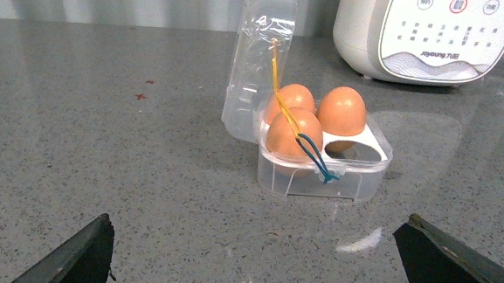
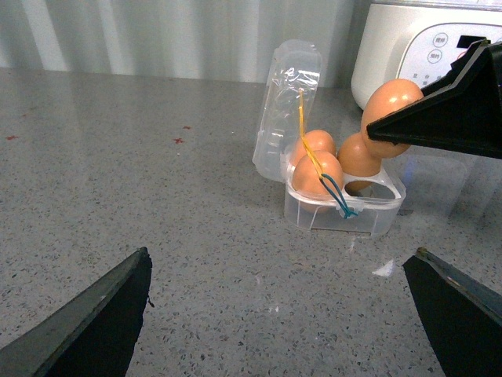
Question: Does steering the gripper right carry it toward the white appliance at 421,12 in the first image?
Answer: Yes

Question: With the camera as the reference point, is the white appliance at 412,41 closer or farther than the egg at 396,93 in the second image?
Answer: farther

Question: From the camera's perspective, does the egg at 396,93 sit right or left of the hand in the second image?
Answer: right

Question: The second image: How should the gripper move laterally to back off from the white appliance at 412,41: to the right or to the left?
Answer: left

